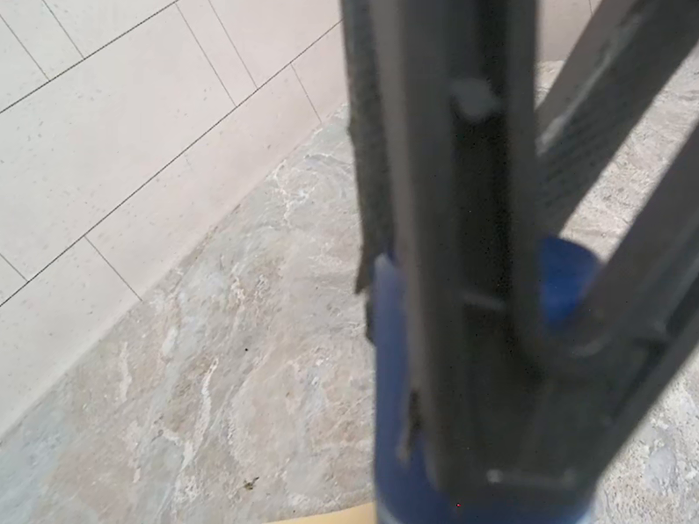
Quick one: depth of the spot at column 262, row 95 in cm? 75
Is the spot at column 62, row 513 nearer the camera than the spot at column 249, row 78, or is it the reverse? spot at column 62, row 513
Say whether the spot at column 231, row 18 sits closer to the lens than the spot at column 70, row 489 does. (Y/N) N
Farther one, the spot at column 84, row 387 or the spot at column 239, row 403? spot at column 84, row 387
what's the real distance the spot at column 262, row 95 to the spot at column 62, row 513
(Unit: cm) 45
